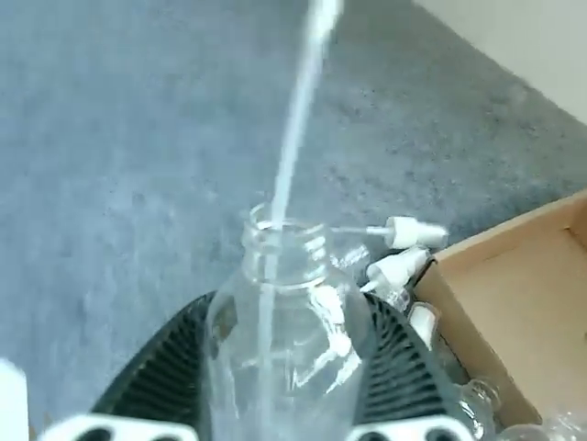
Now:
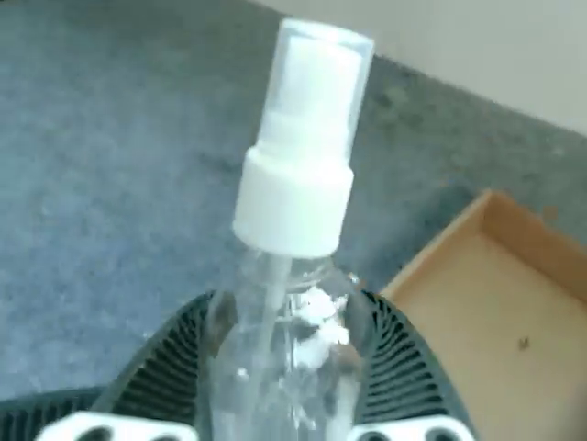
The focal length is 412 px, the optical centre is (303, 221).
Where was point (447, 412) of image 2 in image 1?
on the gripper
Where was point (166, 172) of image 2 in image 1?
[287, 94]
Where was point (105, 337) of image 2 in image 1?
[204, 204]
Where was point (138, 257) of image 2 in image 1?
[247, 152]
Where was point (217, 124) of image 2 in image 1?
[341, 72]
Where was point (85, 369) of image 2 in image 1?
[180, 223]
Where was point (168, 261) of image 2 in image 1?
[273, 163]
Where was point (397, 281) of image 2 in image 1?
[493, 233]
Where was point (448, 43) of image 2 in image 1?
[574, 68]
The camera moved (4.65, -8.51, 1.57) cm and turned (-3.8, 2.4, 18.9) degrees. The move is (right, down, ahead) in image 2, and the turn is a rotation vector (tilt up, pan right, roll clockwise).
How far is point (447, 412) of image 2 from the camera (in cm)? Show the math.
Match in image 1: it moves with the camera, so can't triangulate
Depth ≈ 7.9 cm
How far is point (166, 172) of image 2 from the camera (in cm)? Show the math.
Match in image 1: (287, 94)
Lens distortion: small
With the camera's turn undone = (287, 94) rotated by (3.8, -2.4, -18.9) degrees = (223, 79)
Parallax in y = 79 − 172 = -93 px
Pixels from centre = 79 − 221 = -142 px
Depth = (focal length × move down − pixels from centre × move ahead) / parallax = (412 × (-8.51) − (-142) × 1.57) / (-93) = (-3506.12 − (-222.94)) / (-93) = -3283.18 / (-93) = 35.3 cm
